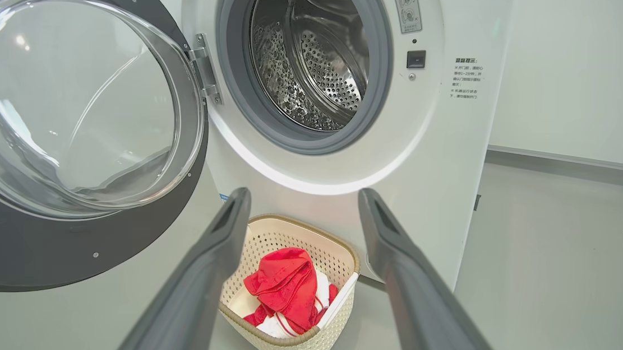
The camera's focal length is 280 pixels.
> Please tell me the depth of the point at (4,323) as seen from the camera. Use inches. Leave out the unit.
24.0
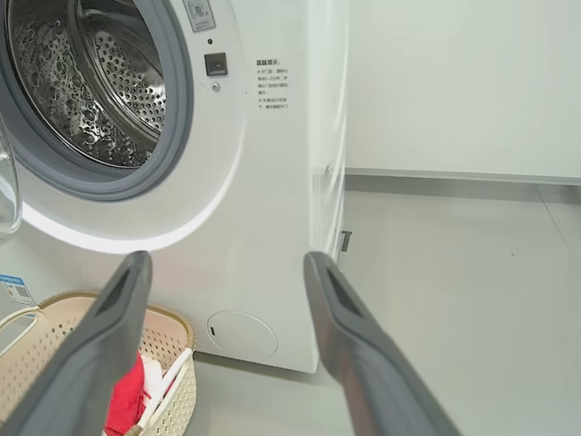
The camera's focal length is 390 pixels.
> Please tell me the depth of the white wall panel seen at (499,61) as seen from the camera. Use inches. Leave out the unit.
37.7
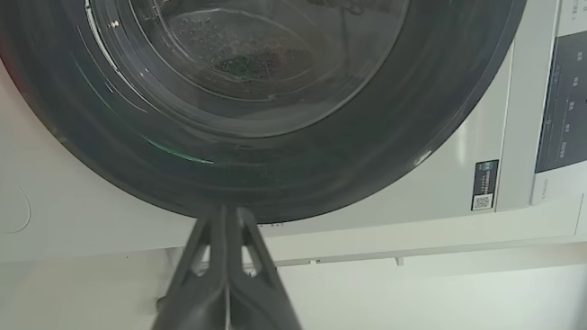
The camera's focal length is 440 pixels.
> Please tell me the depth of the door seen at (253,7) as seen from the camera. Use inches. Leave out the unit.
18.5
